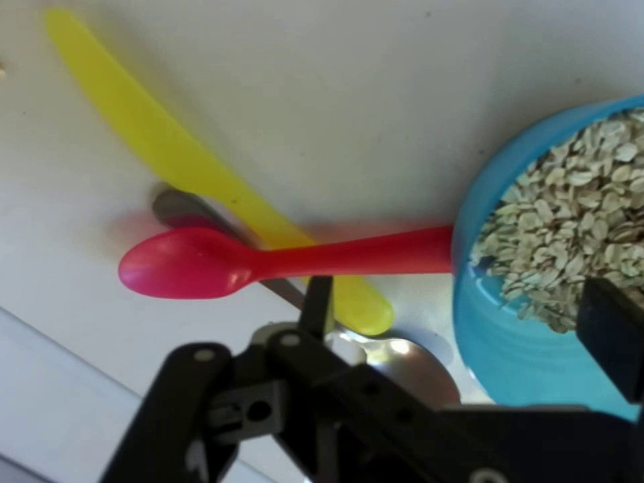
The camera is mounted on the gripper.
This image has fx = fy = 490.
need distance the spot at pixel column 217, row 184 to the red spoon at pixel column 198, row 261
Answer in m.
0.032 metres
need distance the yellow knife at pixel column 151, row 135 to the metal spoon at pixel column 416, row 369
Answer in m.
0.149 metres
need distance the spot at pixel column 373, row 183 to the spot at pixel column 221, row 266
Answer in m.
0.070 metres
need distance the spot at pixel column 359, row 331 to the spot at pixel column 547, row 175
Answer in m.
0.105 metres
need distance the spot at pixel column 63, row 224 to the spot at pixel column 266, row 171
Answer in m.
0.092 metres
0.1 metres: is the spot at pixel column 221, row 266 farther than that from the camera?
yes
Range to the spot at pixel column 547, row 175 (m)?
0.174 metres
